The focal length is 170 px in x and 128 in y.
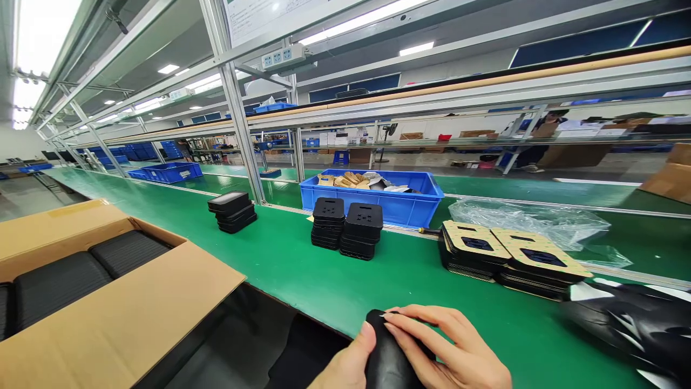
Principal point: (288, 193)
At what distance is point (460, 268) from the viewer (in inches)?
15.71

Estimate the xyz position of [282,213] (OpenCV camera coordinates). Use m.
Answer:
(-0.026, 0.119, 0.751)

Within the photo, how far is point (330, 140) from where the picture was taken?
4122 mm

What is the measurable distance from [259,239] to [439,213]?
0.845m

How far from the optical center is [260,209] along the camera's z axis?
2.685 ft

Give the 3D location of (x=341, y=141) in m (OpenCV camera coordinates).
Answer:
(1.201, -1.565, 3.802)

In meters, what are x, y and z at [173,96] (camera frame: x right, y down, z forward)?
(-0.688, -0.775, 1.015)

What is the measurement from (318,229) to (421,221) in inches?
14.18

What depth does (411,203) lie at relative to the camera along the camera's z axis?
537mm

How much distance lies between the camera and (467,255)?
37.6 cm

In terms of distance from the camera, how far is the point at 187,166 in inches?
65.68

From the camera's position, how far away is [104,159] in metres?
4.335

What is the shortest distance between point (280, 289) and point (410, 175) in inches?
32.53

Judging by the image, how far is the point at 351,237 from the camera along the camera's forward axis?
451 mm

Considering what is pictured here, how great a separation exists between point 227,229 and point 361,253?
46.0cm

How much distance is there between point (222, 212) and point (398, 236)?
0.600m

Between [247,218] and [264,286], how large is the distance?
32.9 cm

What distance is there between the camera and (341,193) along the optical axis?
0.643 metres
